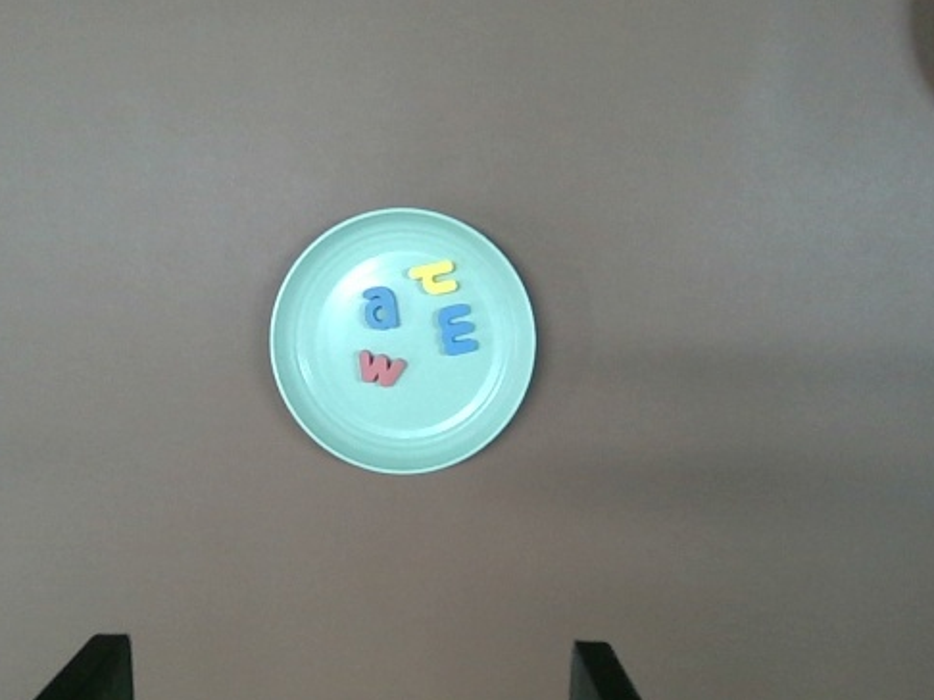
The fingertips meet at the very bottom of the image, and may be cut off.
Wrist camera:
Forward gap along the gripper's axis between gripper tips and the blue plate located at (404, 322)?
Approx. 0.421 meters.
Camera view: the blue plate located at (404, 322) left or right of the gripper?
The blue plate located at (404, 322)? right.
